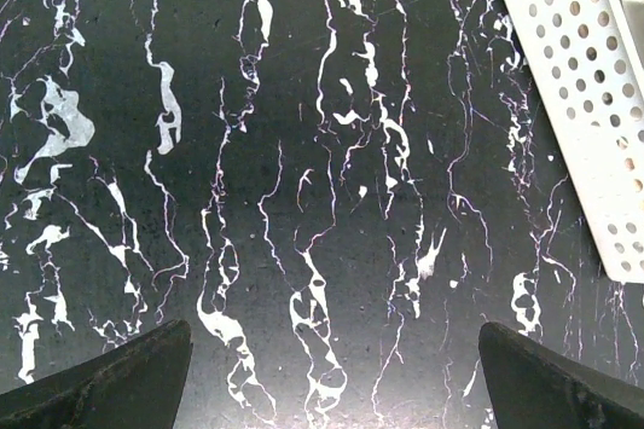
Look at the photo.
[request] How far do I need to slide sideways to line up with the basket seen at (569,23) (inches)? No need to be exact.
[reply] 6 to the right
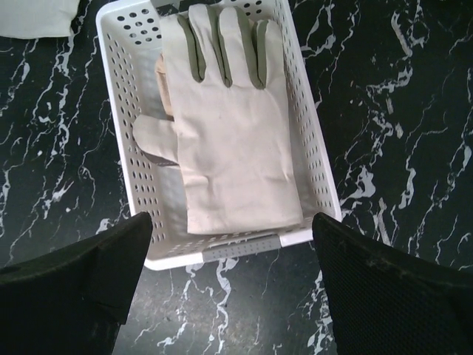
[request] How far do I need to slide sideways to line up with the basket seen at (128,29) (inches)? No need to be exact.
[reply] 5 to the left
